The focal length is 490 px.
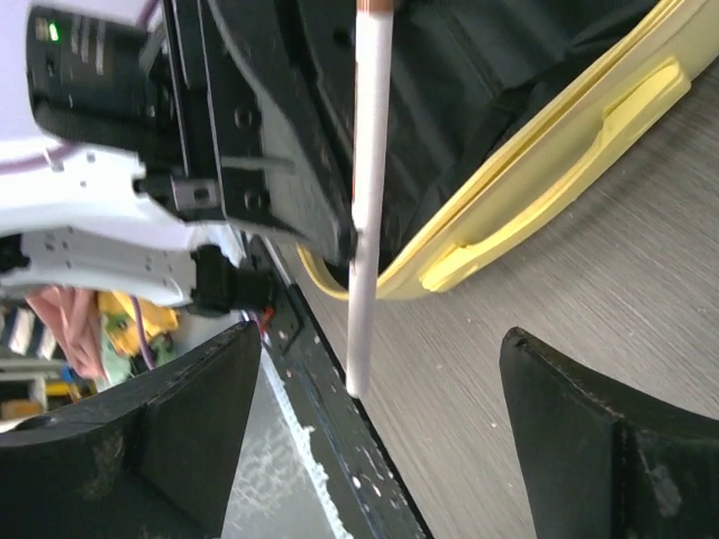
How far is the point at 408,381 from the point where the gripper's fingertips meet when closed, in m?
0.364

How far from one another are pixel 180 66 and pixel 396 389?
1.301 ft

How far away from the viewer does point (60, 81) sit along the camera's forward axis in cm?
22.6

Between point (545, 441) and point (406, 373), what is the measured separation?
403 millimetres

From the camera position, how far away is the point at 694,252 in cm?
30.9

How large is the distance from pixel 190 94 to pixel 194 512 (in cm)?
15.2

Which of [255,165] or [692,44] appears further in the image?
[692,44]

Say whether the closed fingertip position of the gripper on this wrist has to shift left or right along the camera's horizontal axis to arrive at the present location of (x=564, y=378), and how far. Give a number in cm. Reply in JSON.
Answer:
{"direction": "right", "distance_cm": 3.5}

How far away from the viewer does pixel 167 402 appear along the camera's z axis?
0.288ft

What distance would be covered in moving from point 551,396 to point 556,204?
24.0 cm

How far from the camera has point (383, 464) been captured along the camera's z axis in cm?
51.1

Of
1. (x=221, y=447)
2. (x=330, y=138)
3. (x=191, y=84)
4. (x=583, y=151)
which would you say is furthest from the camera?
(x=583, y=151)

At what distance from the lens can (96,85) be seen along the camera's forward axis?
0.231 m

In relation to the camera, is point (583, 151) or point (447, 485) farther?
point (447, 485)

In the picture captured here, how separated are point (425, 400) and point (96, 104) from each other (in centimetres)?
37.0

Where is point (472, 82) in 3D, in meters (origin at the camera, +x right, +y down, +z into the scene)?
(0.108, -0.178, 0.457)

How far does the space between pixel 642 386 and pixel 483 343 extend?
137 mm

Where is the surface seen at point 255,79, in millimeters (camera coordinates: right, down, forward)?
(-32, -60, 154)

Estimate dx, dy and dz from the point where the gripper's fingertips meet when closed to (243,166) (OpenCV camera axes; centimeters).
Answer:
(-5.0, -5.9, 3.7)

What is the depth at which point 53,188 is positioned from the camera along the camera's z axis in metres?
0.328

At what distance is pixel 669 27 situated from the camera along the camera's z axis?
238 mm

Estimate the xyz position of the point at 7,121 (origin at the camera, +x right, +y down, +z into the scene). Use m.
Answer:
(-0.493, -0.207, 0.709)

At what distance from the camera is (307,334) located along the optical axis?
64.2 centimetres

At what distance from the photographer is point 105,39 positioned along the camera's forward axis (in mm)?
231

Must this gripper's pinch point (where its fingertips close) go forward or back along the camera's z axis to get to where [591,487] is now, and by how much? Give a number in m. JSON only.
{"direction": "back", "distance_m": 0.069}

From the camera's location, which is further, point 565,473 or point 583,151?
point 583,151

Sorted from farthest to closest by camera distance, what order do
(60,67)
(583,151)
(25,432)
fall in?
(583,151), (60,67), (25,432)
